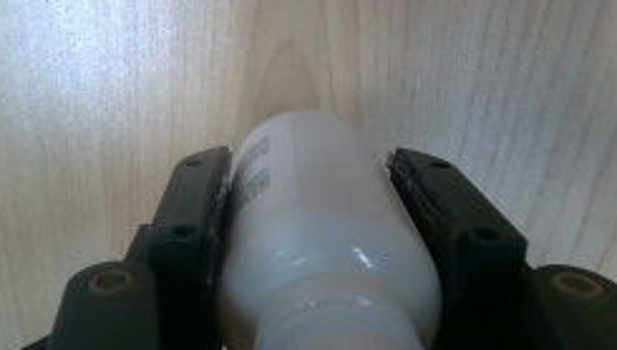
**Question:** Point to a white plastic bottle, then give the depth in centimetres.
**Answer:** column 328, row 258, 7.2 cm

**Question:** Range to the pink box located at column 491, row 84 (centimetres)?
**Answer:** No pink box in view, so I can't say.

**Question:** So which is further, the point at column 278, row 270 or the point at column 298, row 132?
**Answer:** the point at column 298, row 132

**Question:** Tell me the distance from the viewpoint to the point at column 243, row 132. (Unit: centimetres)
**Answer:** 13.6 cm

